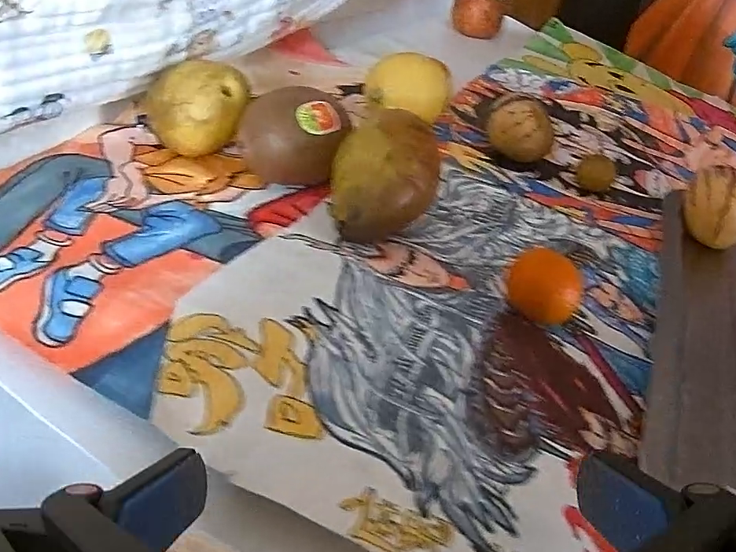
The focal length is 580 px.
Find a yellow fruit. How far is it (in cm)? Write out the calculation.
Location: (406, 81)
Edge pixels: (369, 71), (450, 96)
Size in pixels = sqrt((450 - 369)**2 + (96 - 71)**2) = 85 px
Physical size ~ 5.4 cm
Distance from the camera = focal length * physical size / size in pixels = 580 * 5.4 / 85 = 36.8 cm
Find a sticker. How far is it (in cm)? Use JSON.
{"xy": [318, 120], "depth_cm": 26.8}
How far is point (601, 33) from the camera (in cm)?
84.9
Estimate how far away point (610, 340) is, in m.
0.245
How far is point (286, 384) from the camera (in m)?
0.178
